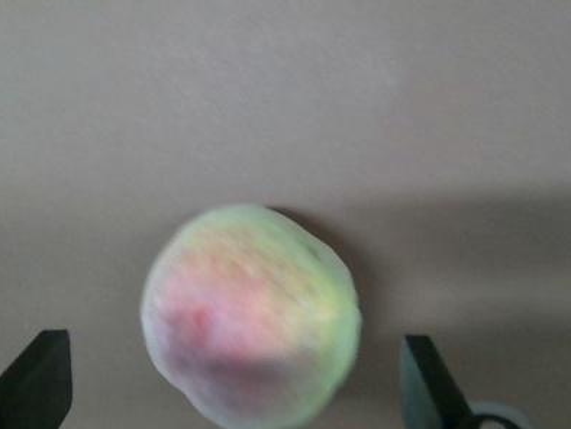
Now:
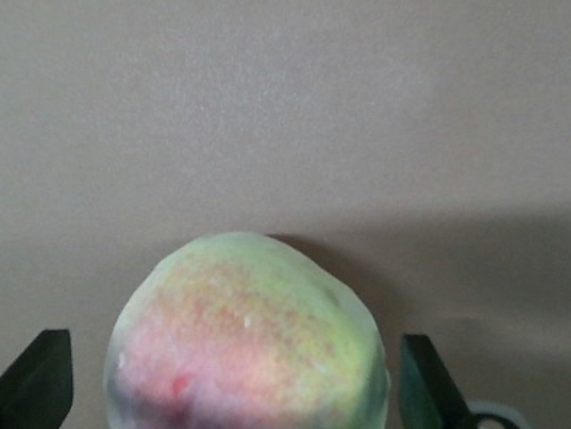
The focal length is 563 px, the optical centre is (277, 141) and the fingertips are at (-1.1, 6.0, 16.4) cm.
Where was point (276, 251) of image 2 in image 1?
[272, 219]
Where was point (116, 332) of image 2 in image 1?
[151, 280]
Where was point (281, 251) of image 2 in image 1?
[276, 219]
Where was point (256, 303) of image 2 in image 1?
[256, 257]
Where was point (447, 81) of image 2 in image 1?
[412, 82]
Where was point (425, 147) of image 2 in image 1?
[394, 135]
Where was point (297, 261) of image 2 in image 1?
[288, 226]
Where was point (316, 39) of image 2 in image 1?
[303, 48]
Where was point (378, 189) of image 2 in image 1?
[357, 170]
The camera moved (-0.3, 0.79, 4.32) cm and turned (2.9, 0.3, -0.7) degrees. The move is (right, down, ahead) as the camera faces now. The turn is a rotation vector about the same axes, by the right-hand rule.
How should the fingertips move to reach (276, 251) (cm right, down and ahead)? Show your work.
Same point in image 1: (272, 219)
Lens distortion: small
Without the rotation = (272, 219) rotated by (-2.9, -0.3, 0.7) degrees = (268, 248)
Parallax in x = 268 - 276 = -8 px, too small to triangulate
Depth by eye: about 14.7 cm
Right of the camera = (x - centre x) * depth / focal length = (276 - 277) * 14.7 / 563 = 0.0 cm
Down from the camera = (y - centre y) * depth / focal length = (251 - 141) * 14.7 / 563 = 2.9 cm
Offset = (right, down, depth) - fingertips = (0.0, 2.9, 14.7) - (-1.1, 6.0, 16.4) = (1.1, -3.1, -1.7) cm
Would the fingertips close on that exact spot? no
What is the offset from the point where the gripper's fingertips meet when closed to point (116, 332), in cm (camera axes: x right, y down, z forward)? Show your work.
Same point in image 1: (151, 280)
Lens distortion: small
Without the rotation = (151, 280) rotated by (-2.9, -0.3, 0.7) degrees = (144, 309)
Parallax in x = 144 - 116 = 28 px
Pixels from centre = 144 - 277 = -133 px
Depth = (focal length * move right - pixels from centre * move ahead) / parallax = (563 * (-0.3) - (-133) * 4.32) / 28 = (-168.9 - (-574.56)) / 28 = 405.66 / 28 = 14.5 cm
Right of the camera = (x - centre x) * depth / focal length = (116 - 277) * 14.5 / 563 = -4.1 cm
Down from the camera = (y - centre y) * depth / focal length = (332 - 141) * 14.5 / 563 = 4.9 cm
Offset = (right, down, depth) - fingertips = (-4.1, 4.9, 14.5) - (-1.1, 6.0, 16.4) = (-3.0, -1.1, -1.9) cm
Would the fingertips close on that exact spot? maybe
